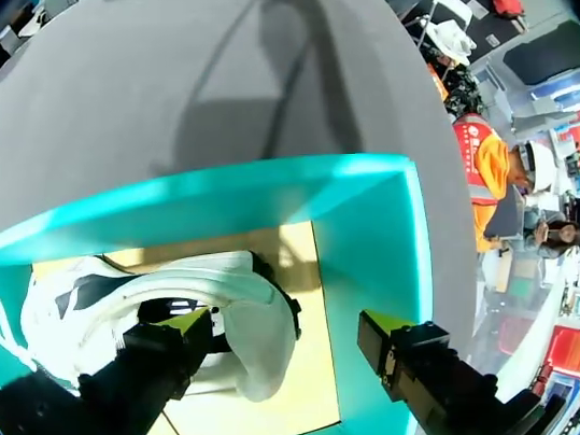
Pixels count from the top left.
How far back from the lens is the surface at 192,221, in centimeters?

11.1 centimeters

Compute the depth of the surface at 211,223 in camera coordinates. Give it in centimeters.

12.8 centimeters

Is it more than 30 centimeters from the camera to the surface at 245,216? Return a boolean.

false

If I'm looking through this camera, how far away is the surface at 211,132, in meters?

0.206 meters

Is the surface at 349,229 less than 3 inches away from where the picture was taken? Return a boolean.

false

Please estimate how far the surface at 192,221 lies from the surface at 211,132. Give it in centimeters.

13.1 centimeters

